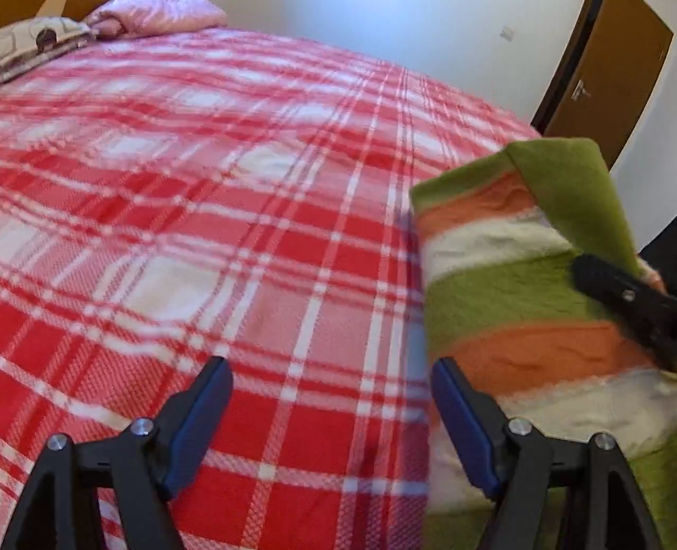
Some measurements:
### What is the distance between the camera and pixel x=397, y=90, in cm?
That's 62.7 centimetres.

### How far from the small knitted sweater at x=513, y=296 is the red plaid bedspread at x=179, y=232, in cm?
~19.6 centimetres

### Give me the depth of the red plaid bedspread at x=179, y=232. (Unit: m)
Estimated at 0.189 metres.

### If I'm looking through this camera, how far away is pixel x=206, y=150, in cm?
Its depth is about 26.6 centimetres.

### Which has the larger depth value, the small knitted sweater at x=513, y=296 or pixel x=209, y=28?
I'd go with pixel x=209, y=28.

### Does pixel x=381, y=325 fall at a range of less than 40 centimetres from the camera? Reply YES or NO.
YES.

